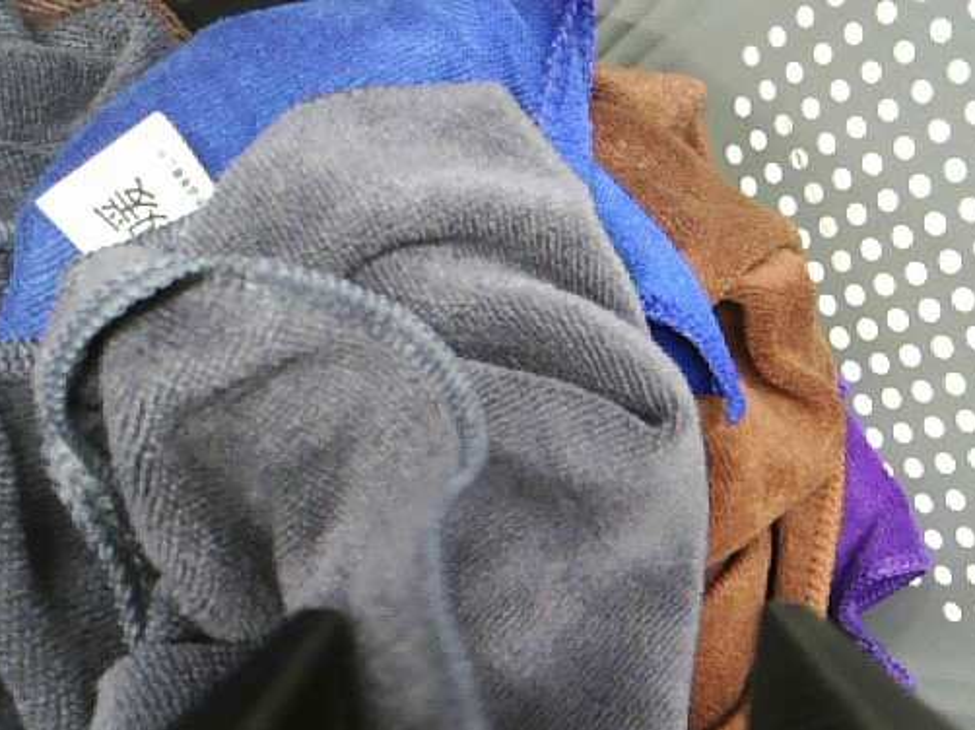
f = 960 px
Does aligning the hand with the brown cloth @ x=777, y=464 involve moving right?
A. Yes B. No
A. Yes
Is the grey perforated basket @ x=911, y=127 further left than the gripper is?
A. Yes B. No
B. No
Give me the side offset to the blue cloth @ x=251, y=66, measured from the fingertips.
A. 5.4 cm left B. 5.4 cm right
A. 5.4 cm left
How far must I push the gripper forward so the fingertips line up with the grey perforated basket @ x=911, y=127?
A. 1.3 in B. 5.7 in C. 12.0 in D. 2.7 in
B. 5.7 in
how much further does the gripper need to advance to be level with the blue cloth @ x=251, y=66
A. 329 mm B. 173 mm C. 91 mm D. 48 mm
C. 91 mm
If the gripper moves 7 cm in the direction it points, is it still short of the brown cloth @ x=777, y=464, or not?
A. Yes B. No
A. Yes
